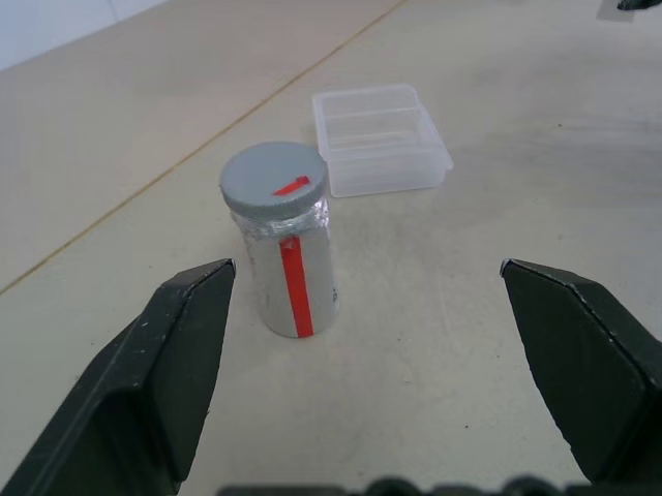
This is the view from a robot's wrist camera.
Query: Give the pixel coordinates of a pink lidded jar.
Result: Not in the image.
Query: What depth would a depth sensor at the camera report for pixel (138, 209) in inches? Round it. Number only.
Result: 13
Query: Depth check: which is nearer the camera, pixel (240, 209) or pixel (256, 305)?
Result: pixel (240, 209)
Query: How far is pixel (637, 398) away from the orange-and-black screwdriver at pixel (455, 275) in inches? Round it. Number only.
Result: Orange-and-black screwdriver not found.
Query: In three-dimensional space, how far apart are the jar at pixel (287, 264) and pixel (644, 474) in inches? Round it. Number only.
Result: 6
